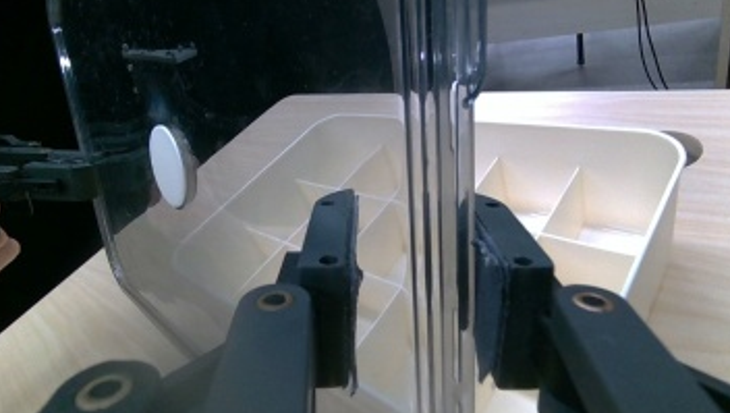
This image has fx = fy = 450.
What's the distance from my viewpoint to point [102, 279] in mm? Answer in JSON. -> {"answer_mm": 516}
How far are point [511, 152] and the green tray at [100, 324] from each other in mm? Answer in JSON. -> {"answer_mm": null}
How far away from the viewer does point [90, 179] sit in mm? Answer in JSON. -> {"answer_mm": 296}
